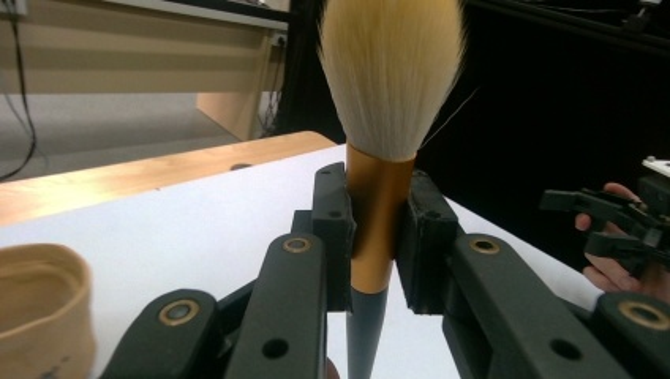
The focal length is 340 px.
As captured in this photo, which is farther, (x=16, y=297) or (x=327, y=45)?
(x=16, y=297)

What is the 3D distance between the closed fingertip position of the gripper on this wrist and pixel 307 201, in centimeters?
36.8

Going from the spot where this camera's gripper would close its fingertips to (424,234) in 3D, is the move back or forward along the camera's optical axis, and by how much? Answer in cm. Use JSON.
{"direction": "back", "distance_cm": 3.0}

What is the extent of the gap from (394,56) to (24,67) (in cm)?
161.6

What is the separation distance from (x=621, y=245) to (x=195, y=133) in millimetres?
2090

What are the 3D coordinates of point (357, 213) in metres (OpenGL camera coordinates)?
(0.006, -0.007, -0.095)

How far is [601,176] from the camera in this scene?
961mm

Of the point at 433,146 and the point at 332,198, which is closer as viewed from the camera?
the point at 332,198

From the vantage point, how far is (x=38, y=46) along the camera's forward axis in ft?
3.900

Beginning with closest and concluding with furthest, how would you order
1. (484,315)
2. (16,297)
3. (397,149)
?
(484,315), (397,149), (16,297)

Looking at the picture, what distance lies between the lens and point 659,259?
34.1 cm

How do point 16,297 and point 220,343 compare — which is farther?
point 16,297

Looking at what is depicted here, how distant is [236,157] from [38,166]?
4.620 ft

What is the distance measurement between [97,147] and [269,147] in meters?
1.500

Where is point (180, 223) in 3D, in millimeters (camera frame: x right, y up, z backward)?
(-168, -37, -372)

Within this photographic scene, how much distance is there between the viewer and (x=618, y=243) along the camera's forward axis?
359 millimetres

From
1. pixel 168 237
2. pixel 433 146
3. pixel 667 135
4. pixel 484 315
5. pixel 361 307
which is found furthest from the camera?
pixel 433 146

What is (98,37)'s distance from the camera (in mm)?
1296

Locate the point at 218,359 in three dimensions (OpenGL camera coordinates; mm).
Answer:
(-20, -30, -60)

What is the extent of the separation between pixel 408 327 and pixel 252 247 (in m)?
0.182

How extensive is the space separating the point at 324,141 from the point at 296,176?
209mm

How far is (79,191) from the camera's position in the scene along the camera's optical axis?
39.5 centimetres

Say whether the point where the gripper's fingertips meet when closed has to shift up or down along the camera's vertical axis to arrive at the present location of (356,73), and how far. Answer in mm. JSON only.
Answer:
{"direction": "up", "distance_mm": 28}

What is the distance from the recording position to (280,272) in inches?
2.62

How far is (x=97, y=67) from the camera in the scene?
1.349 meters

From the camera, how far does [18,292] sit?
0.211m

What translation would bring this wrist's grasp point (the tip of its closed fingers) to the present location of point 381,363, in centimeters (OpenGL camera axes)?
(3.0, -14.9, -18.3)
